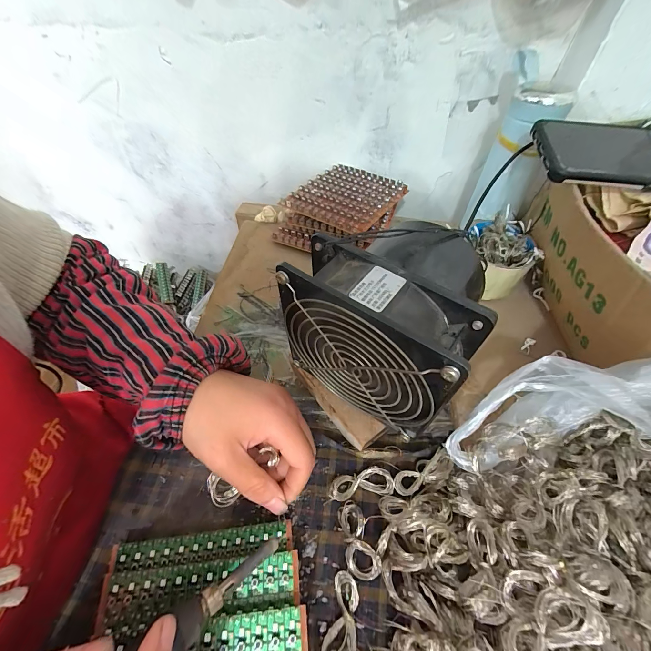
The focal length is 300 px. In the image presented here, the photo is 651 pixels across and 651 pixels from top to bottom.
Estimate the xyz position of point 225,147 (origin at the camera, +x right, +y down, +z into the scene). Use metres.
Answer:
(-0.163, -0.289, 0.489)

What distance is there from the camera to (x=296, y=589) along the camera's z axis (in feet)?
0.65

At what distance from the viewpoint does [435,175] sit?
47.3 cm

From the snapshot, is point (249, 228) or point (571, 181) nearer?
point (571, 181)

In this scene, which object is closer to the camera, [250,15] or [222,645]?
[222,645]

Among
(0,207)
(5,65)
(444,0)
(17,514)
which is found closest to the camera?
(17,514)

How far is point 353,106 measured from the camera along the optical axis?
42.2 centimetres

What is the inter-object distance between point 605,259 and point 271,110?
447 millimetres

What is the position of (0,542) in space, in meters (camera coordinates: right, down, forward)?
(-0.170, 0.113, 0.157)

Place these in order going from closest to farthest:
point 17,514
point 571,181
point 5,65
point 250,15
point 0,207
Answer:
point 17,514
point 0,207
point 571,181
point 250,15
point 5,65

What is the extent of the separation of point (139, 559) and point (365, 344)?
22.1cm

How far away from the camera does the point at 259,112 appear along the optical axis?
17.53 inches

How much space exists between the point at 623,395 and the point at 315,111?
46.6 centimetres

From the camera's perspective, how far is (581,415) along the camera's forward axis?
208mm

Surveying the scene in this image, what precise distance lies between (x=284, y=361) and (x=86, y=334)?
6.71 inches

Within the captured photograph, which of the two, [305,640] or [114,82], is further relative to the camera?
[114,82]

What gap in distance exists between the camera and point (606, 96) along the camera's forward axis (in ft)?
1.04

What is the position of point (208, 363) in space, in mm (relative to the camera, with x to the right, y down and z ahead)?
(-86, 28, 220)

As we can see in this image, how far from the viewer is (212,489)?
0.22 meters

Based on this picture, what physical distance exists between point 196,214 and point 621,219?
63.0cm

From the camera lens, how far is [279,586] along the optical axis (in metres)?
0.20

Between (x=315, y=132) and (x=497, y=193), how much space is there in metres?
0.27

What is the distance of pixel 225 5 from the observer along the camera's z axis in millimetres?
351
